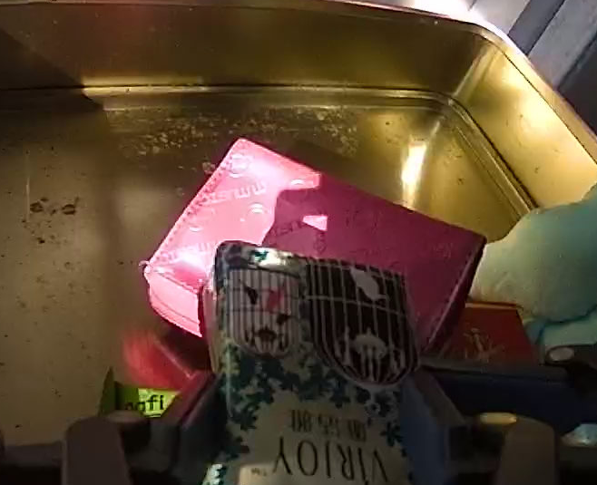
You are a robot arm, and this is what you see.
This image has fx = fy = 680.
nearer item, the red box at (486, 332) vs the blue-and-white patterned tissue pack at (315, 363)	the blue-and-white patterned tissue pack
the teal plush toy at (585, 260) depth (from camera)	26.3 cm
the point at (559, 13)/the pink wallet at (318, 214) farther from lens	the point at (559, 13)
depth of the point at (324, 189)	23.6 cm
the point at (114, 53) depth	29.5 cm
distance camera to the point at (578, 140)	32.8 cm
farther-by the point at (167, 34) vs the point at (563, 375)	13.8 cm
